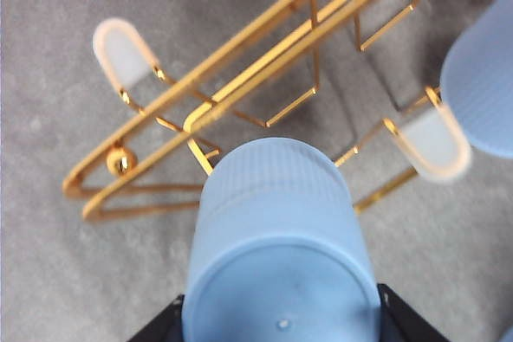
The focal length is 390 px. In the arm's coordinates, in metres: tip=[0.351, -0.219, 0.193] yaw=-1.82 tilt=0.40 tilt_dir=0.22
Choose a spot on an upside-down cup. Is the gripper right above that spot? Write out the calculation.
Upside-down cup: at (282, 316)
Going straight down, the gripper lands at: (287, 302)
Offset right in the image ≈ 0.002 m
Offset up in the image ≈ 0.000 m
Image right, in the arm's axes = (cos(yaw), sin(yaw)) = (cos(-1.82), sin(-1.82)) = (-0.247, -0.969)
Image up, in the arm's axes = (-sin(yaw), cos(yaw)) = (0.969, -0.247)
Move = offset right · image right + offset up · image up = 0.002 · (-0.247, -0.969) + 0.000 · (0.969, -0.247) = (0.000, -0.002) m
Goal = tip + move = (0.351, -0.219) + (0.000, -0.002) = (0.351, -0.221) m
Distance to move = √(0.000² + (-0.002)²) = 0.002 m
Lined up (within 0.02 m)? 0.002 < 0.02, so yes
